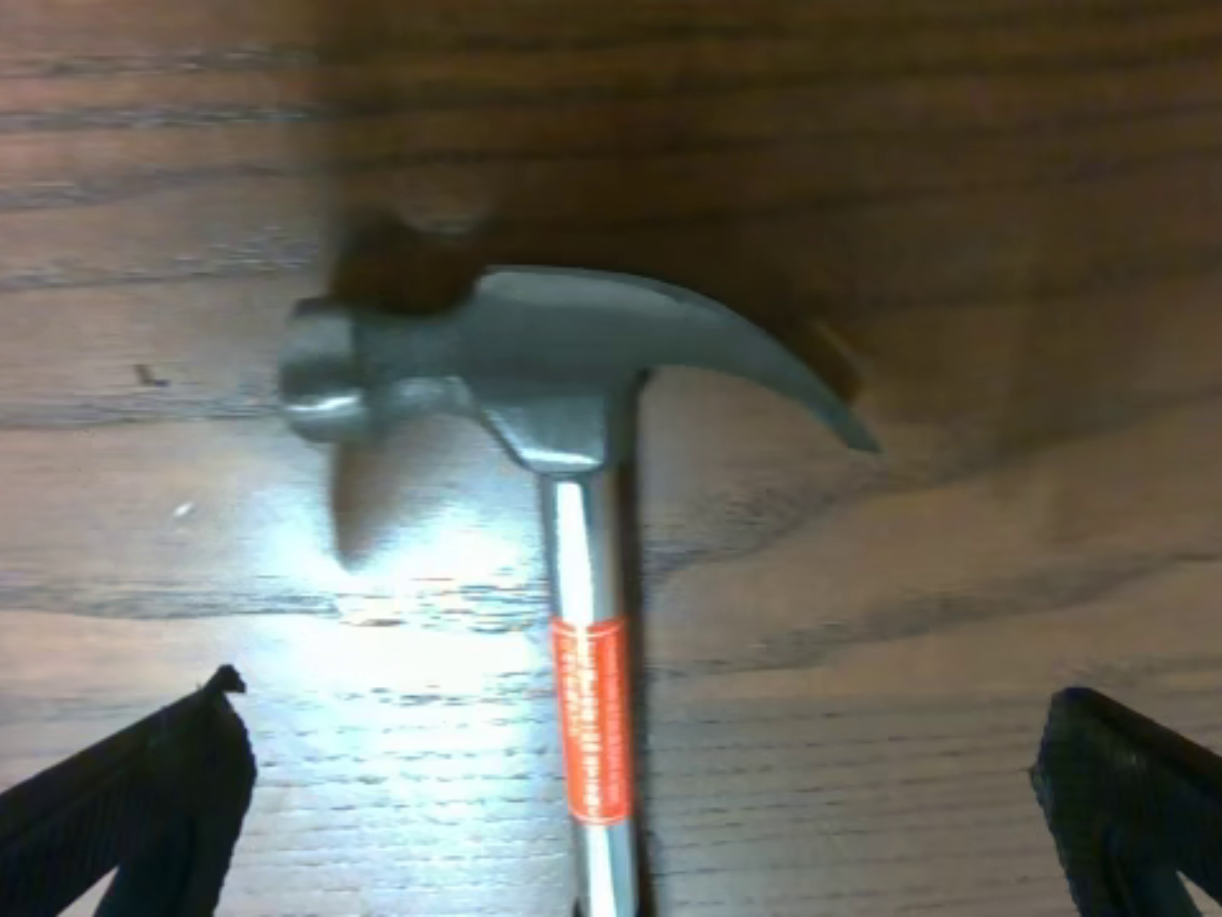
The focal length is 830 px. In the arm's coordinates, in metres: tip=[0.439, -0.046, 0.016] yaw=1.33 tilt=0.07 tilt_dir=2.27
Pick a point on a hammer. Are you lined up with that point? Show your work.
Hammer: at (528, 360)
Where the gripper would land: (630, 677)
Error right in the picture ~ -0.012 m
Error up in the picture ~ 0.043 m
Picture right, in the arm's axes = (cos(yaw), sin(yaw)) = (cos(1.33), sin(1.33)) = (0.238, 0.971)
Picture up, in the arm's axes = (-sin(yaw), cos(yaw)) = (-0.971, 0.238)
Move = error right * picture right + error up * picture up = -0.012 * (0.238, 0.971) + 0.043 * (-0.971, 0.238) = (-0.045, -0.001) m
Target = tip + move = (0.439, -0.046) + (-0.045, -0.001) = (0.394, -0.047) m
Distance to move = sqrt((-0.045)**2 + (-0.001)**2) = 0.045 m
Lined up (within 0.02 m)? 0.045 >= 0.02, so no
